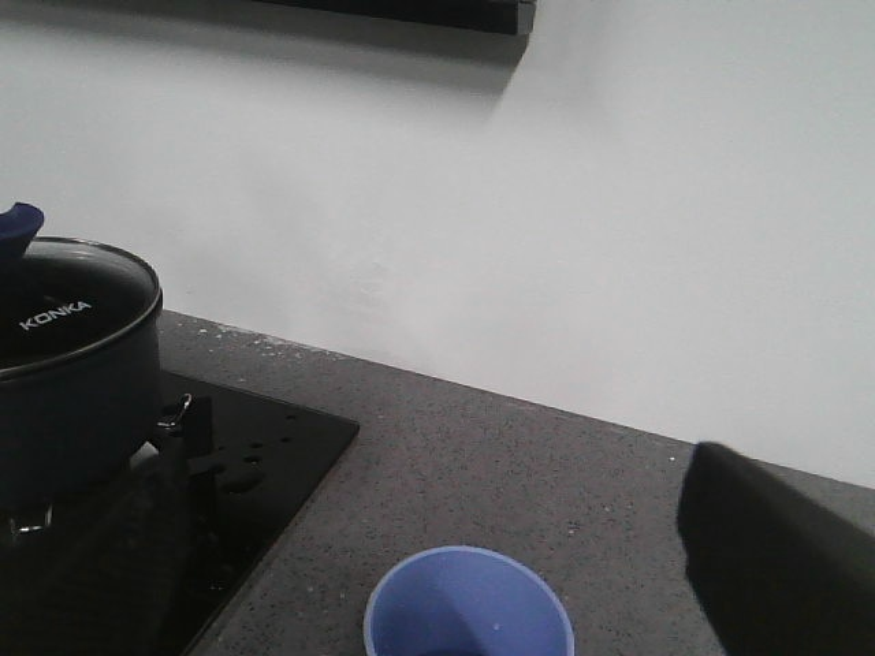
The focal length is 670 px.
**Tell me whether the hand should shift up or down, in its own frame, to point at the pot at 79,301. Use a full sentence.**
In the end effector's frame, the vertical direction toward the pot at 79,301 is down.

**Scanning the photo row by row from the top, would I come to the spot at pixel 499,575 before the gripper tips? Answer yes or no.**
No.

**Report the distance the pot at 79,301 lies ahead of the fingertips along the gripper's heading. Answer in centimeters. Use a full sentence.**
The forward offset of the pot at 79,301 from the gripper's fingertips along the gripper's axis is 24.7 cm.

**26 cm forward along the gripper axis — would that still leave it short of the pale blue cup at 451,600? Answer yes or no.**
no

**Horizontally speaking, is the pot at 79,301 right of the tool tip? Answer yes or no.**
no

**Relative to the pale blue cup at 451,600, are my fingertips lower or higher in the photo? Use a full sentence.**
The fingertips are higher in the photo.

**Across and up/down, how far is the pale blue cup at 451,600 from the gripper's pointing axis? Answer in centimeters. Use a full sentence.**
Aligning the claw with the pale blue cup at 451,600 in the end effector's frame takes 0.5 cm right and 15.7 cm down.

